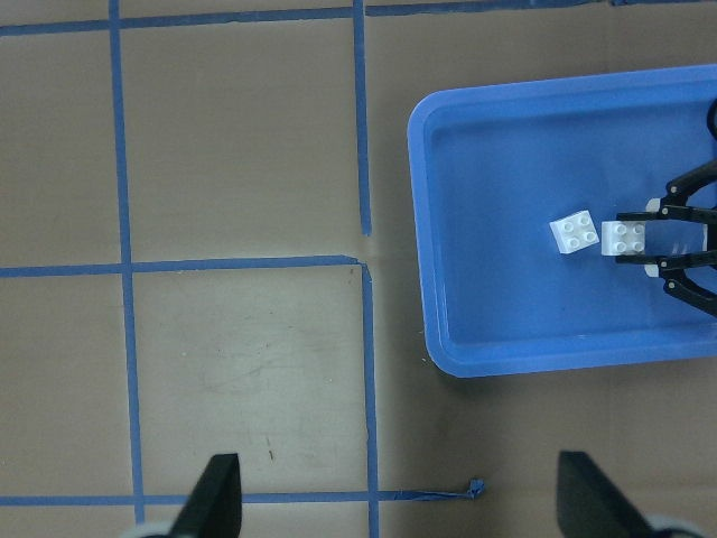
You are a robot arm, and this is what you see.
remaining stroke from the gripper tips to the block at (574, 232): 33cm.
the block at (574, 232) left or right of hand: Right.
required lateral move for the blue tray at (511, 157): Right.
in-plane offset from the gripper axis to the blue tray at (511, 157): 13cm to the right, 13cm up.
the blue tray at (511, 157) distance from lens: 50cm.
